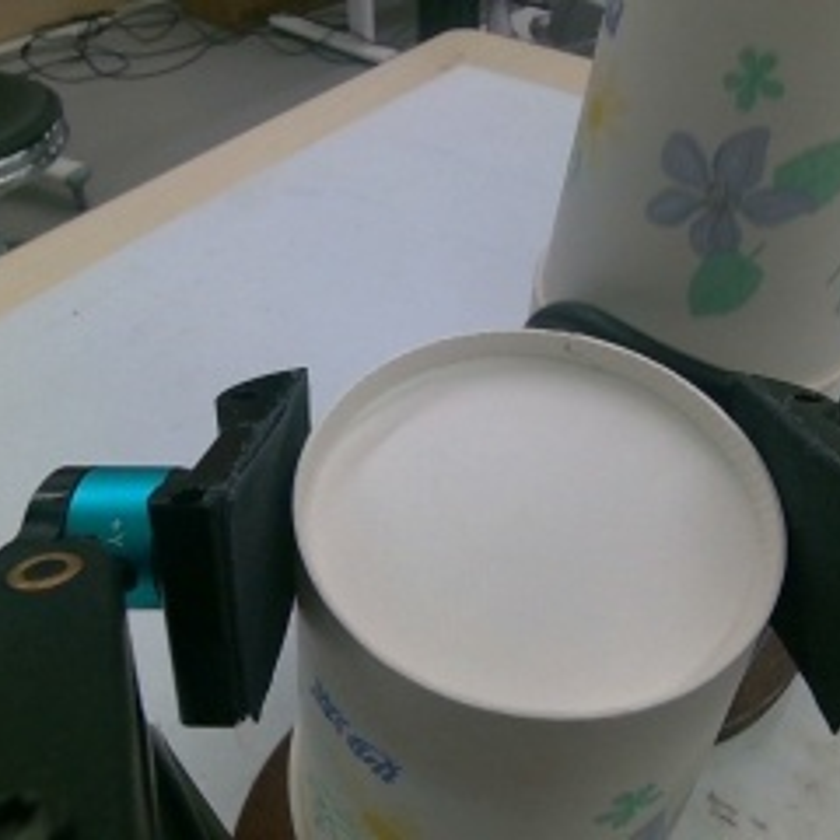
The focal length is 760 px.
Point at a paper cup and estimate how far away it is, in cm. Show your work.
Location: (537, 516)
Edge pixels: (301, 583), (774, 588)
Size in pixels = sqrt((774 - 301)^2 + (588 - 583)^2) = 473 px
Actual size: about 5.0 cm
Depth = focal length * actual size / size in pixels = 760 * 5.0 / 473 = 8.0 cm
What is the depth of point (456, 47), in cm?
60.5
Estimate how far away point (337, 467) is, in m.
0.090
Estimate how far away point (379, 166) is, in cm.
44.4
